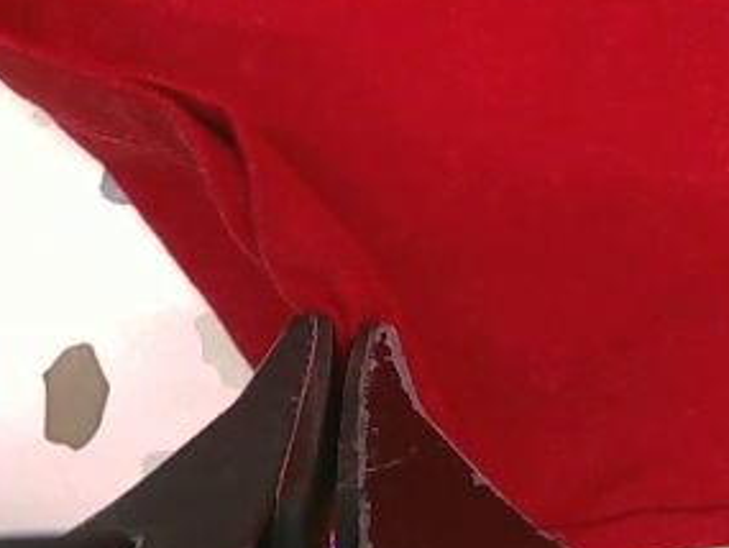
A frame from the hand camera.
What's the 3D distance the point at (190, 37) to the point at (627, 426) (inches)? 4.6 in
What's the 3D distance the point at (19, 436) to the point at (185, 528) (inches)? 5.0 in
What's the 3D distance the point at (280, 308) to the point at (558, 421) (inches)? 2.4 in
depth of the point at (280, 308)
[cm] 19.1 cm
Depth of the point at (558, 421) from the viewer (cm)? 20.4 cm
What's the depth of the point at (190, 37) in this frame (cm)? 18.6 cm
